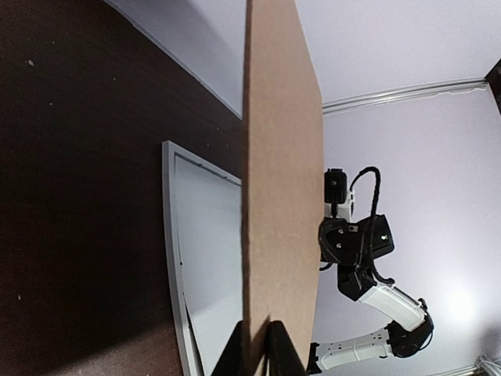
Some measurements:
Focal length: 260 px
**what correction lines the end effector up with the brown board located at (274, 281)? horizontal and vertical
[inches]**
0.2 to the right and 0.8 up

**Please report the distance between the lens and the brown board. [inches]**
3.6

